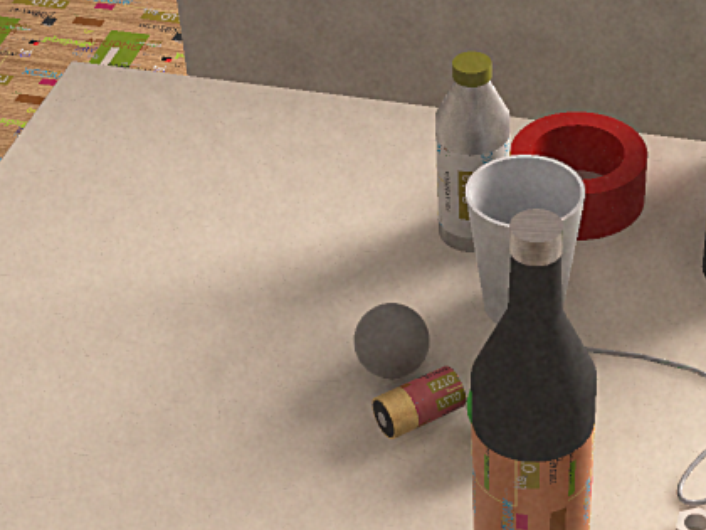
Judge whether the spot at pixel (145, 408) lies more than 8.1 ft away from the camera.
no
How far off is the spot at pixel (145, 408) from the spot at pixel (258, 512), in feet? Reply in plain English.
Around 0.5 ft, point to point.
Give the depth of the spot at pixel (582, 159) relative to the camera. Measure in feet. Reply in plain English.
Roughly 4.9 ft from the viewpoint.
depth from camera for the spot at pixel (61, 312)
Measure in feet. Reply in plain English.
Its depth is about 4.6 ft.
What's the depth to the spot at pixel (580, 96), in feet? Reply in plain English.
It's about 6.2 ft away.
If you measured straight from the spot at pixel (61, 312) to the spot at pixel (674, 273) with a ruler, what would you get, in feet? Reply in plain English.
I get 1.6 ft.
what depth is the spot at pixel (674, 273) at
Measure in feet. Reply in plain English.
Somewhere near 4.6 ft.
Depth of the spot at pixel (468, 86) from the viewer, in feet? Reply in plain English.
Depth: 4.4 ft.
